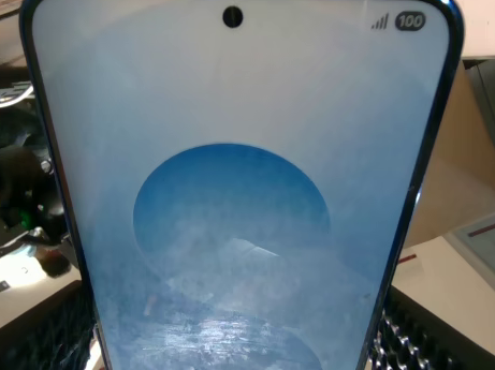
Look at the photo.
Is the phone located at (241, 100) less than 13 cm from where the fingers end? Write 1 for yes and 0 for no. 1
